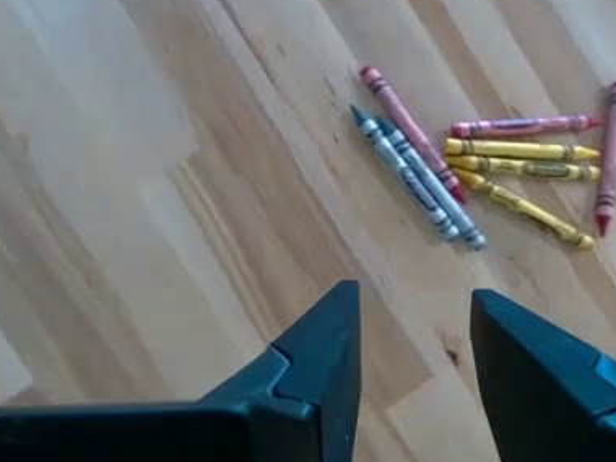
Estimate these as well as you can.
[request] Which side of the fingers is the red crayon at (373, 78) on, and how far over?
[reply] 15mm left
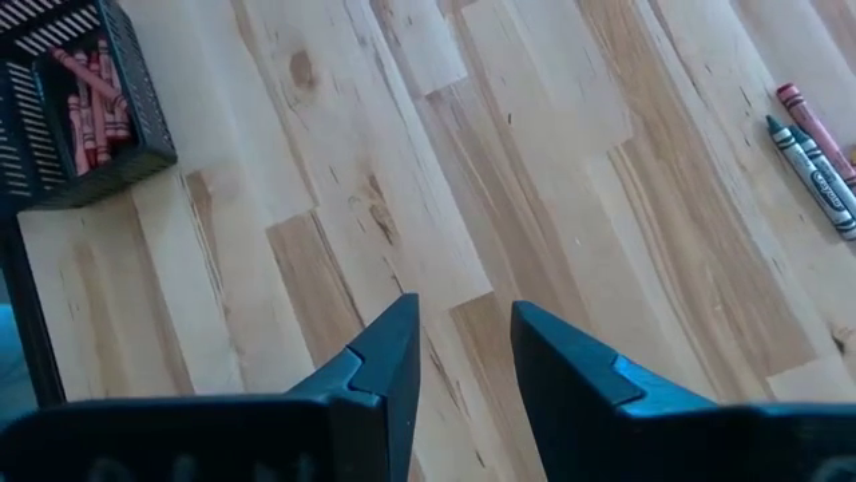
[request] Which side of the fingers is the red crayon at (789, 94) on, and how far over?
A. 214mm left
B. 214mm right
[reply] B. 214mm right
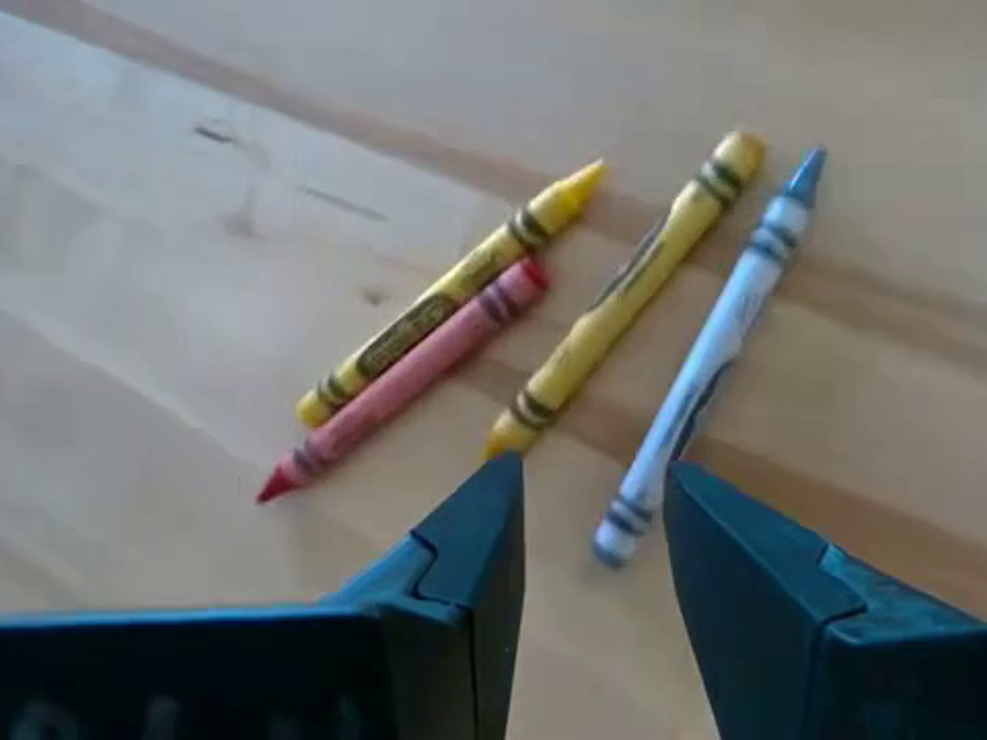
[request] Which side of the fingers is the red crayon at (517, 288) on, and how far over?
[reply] 18mm left
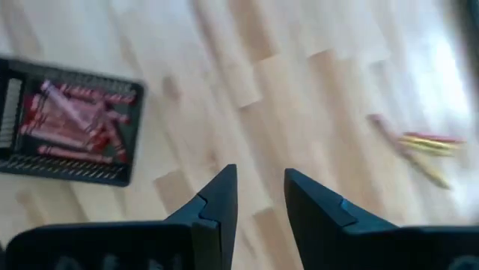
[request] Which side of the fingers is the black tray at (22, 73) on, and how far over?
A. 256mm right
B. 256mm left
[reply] B. 256mm left
